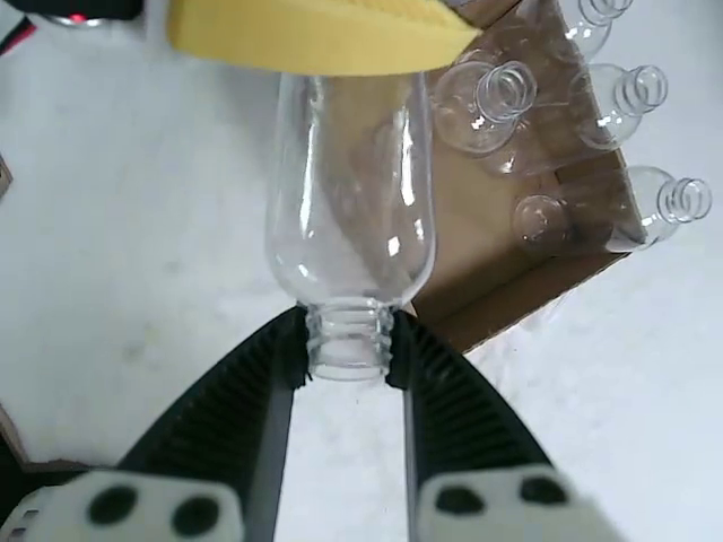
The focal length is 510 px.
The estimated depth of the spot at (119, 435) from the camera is 26.6 cm.
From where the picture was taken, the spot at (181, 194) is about 28.0 cm away.
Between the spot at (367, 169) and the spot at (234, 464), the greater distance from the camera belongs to the spot at (367, 169).
